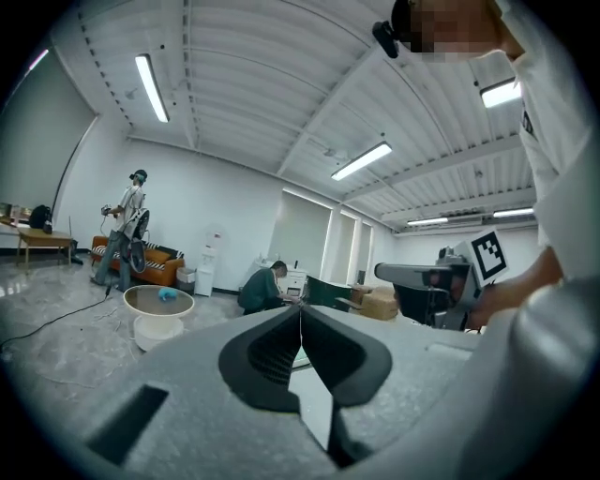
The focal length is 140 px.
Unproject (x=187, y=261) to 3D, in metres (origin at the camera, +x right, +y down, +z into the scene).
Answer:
(-2.274, 0.506, 2.391)

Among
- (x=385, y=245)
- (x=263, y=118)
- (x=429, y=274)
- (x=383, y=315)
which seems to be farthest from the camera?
(x=385, y=245)

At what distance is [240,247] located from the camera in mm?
2869

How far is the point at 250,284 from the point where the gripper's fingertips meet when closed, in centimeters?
199.8

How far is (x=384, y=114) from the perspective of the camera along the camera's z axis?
1.329m

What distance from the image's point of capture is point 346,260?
4.303 metres

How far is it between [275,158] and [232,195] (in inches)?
47.32

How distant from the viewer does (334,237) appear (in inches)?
157.63

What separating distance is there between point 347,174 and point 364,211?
2.164 meters

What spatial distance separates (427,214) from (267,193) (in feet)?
14.244

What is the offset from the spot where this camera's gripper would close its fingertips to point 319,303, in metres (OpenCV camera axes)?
(0.406, 1.483, 2.929)

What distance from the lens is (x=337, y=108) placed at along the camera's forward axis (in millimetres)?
1436

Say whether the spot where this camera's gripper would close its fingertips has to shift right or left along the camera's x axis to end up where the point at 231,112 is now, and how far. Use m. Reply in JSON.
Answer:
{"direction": "left", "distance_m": 1.102}

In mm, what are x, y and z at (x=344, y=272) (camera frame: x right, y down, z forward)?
(1365, 1142, 4272)

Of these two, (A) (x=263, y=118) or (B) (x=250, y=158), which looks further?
(B) (x=250, y=158)

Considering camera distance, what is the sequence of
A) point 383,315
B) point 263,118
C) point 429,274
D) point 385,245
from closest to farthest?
point 429,274, point 263,118, point 383,315, point 385,245

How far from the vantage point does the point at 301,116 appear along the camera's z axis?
66.17 inches

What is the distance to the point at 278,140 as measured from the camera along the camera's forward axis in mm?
2226

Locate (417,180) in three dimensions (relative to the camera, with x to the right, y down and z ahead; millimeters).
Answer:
(2444, -1168, 2368)

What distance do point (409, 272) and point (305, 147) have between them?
2730mm

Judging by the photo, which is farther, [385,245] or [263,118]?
[385,245]

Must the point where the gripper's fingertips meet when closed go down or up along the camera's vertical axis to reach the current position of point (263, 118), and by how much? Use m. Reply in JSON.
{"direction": "up", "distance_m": 1.869}

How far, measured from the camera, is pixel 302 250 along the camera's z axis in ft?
11.862

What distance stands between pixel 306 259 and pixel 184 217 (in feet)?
9.725

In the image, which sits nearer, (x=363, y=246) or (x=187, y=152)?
(x=187, y=152)

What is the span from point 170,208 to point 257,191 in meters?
1.910

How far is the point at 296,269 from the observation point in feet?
9.883
